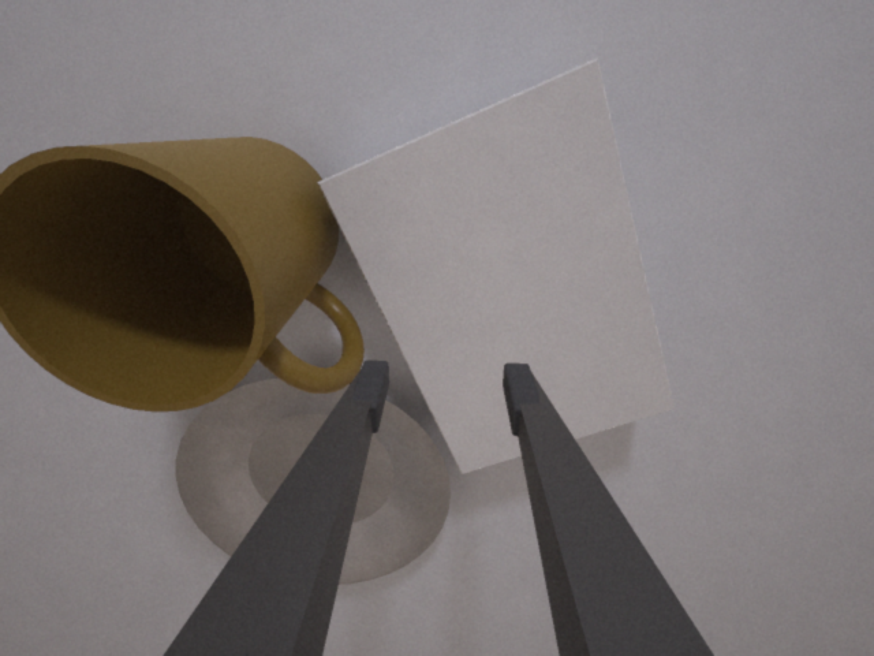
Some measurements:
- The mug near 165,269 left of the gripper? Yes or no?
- yes
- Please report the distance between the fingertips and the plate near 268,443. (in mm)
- Looks like 177 mm.
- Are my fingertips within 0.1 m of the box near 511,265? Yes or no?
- yes
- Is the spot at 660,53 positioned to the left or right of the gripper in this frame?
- The answer is right.
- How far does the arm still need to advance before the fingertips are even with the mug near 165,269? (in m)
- Still 0.059 m.
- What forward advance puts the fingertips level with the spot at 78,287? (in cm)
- Looks like 1.2 cm.
